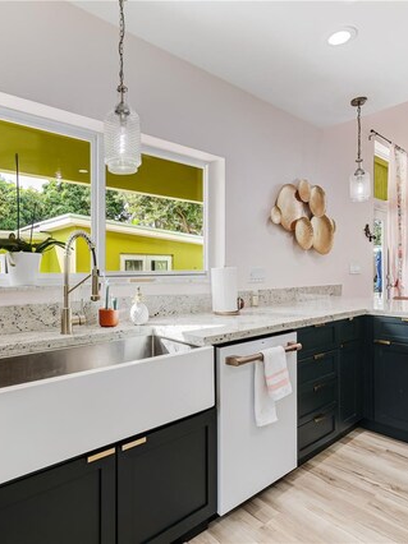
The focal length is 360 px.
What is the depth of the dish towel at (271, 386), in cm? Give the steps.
Edges: (273, 346), (273, 423)
Actual span ≈ 36.7 cm
Span in the image = 423 - 346 = 77 px
Depth = focal length · actual span / span in the image = 360 · 36.7 / 77 = 171.6 cm
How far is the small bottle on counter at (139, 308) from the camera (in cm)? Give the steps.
Edges: (139, 287), (139, 324)
Actual span ≈ 18.9 cm
Span in the image = 324 - 287 = 37 px
Depth = focal length · actual span / span in the image = 360 · 18.9 / 37 = 183.9 cm
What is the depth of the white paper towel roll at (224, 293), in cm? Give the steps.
Edges: (223, 266), (225, 314)
Actual span ≈ 29.5 cm
Span in the image = √((225 - 223)² + (314 - 266)²) = 48 px
Depth = focal length · actual span / span in the image = 360 · 29.5 / 48 = 221.2 cm
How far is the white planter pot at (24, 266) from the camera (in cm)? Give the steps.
Edges: (6, 257), (41, 257)
Actual span ≈ 16.6 cm
Span in the image = 41 - 6 = 35 px
Depth = focal length · actual span / span in the image = 360 · 16.6 / 35 = 170.7 cm
